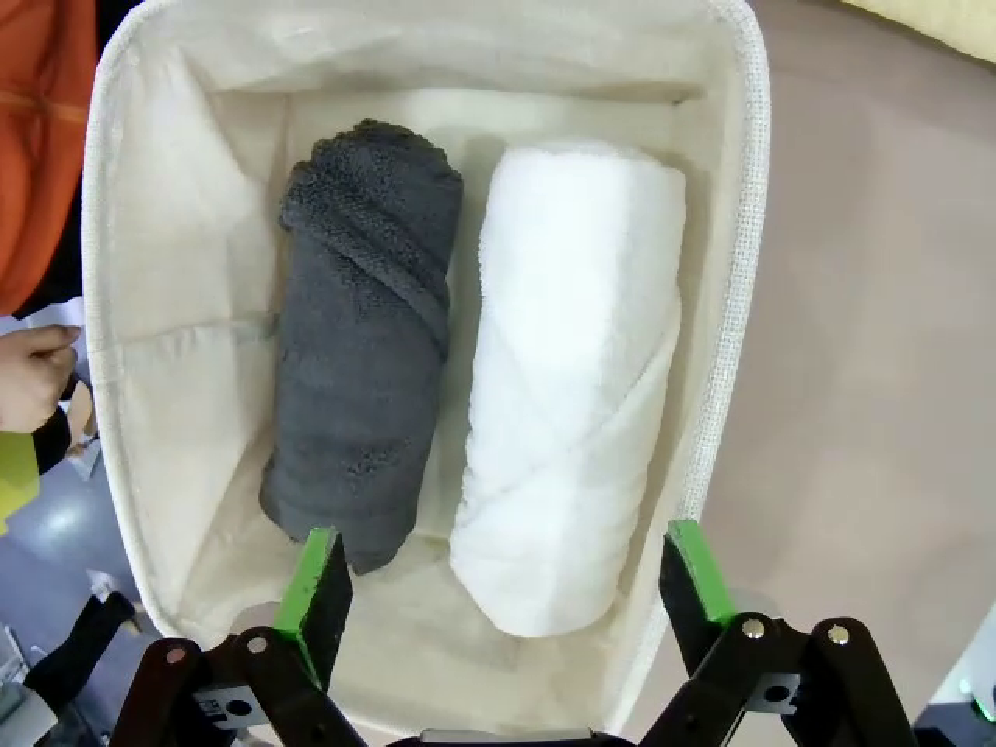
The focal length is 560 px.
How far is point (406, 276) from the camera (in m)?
0.21
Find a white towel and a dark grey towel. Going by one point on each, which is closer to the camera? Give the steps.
White towel: pixel (585, 217), depth ≈ 17.7 cm
Dark grey towel: pixel (371, 209), depth ≈ 20.6 cm
Compare the depths: 17.7 < 20.6
Closer to the camera: white towel
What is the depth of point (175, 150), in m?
0.18
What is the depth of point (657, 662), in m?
0.33
